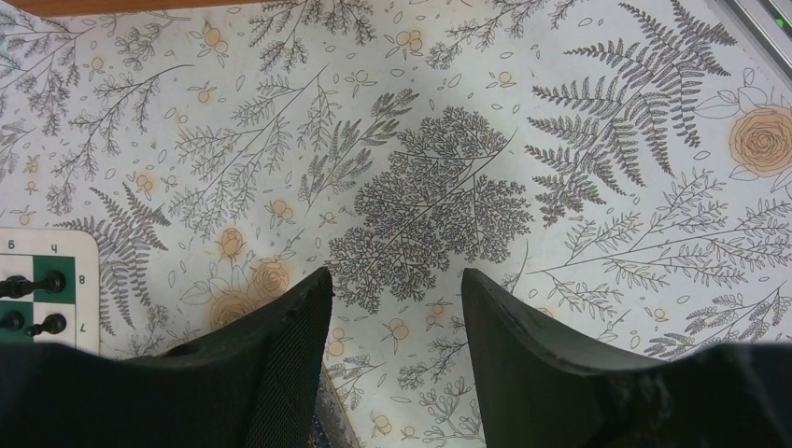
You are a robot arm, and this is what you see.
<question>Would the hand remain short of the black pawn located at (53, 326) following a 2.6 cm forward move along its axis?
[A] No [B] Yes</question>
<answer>B</answer>
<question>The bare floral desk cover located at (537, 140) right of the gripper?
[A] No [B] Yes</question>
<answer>B</answer>
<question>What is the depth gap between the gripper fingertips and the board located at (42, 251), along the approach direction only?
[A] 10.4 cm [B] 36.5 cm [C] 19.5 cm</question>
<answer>A</answer>
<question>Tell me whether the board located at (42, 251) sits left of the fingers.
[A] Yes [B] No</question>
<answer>A</answer>
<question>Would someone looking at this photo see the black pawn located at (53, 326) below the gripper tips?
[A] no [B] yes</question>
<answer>B</answer>
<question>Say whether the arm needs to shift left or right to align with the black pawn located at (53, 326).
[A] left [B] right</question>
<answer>A</answer>
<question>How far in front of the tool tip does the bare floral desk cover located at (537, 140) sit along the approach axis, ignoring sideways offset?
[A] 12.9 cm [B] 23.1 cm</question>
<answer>A</answer>
